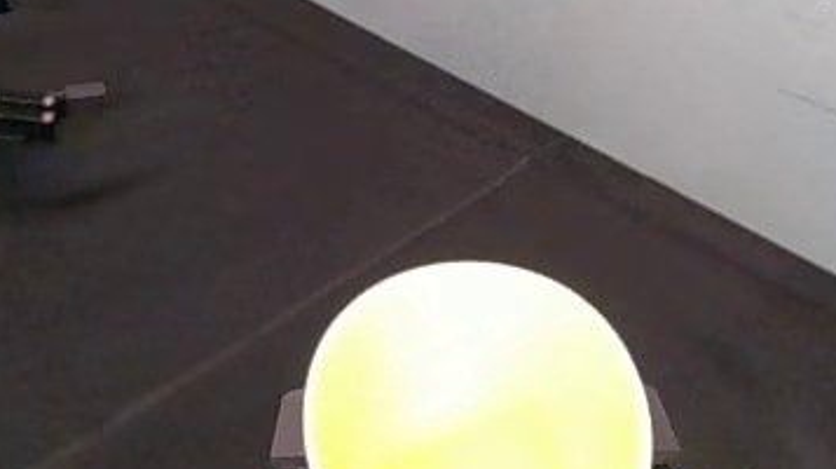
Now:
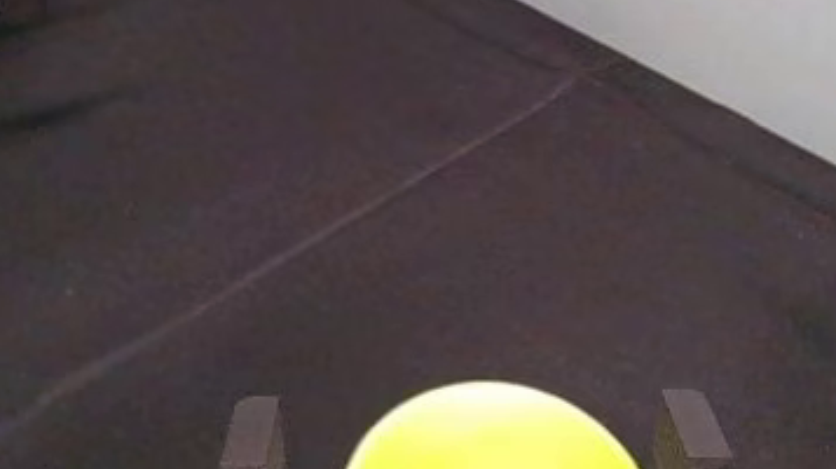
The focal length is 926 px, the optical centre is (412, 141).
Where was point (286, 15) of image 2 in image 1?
[286, 104]
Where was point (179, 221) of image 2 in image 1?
[210, 279]
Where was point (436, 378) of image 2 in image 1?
hidden
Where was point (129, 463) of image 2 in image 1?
[186, 468]
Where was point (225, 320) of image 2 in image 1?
[254, 357]
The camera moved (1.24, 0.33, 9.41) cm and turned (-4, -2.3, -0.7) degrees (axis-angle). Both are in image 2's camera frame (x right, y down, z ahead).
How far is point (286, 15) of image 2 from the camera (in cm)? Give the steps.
Match in image 1: (286, 104)
Lens distortion: small
Without the rotation = (286, 104) rotated by (4, 2.3, 0.7) degrees = (324, 38)
Shift in x = 324 - 286 = 38 px
Pixels from centre = 324 - 412 = -88 px
Depth = (focal length * move right - pixels from centre * move ahead) / shift = (926 * 1.24 - (-88) * 9.41) / 38 = (1148.24 - (-828.08)) / 38 = 1976.32 / 38 = 52.0 cm
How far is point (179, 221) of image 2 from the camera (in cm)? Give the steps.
Match in image 1: (210, 279)
Lens distortion: small
Without the rotation = (210, 279) rotated by (4, 2.3, 0.7) degrees = (249, 210)
Shift in x = 249 - 179 = 70 px
Pixels from centre = 249 - 412 = -163 px
Depth = (focal length * move right - pixels from centre * move ahead) / shift = (926 * 1.24 - (-163) * 9.41) / 70 = (1148.24 - (-1533.83)) / 70 = 2682.07 / 70 = 38.3 cm
